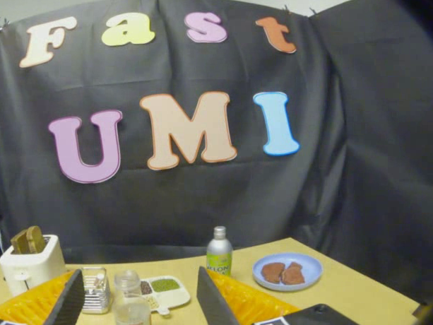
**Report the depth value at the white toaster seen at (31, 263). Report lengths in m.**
Approx. 0.30m

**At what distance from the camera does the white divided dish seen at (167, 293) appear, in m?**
Approx. 0.45m

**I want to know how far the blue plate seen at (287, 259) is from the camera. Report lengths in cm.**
Approx. 61cm

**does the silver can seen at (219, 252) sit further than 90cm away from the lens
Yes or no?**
No

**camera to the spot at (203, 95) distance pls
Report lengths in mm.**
Approx. 883mm

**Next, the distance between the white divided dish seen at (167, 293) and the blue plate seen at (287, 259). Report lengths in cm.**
Approx. 36cm

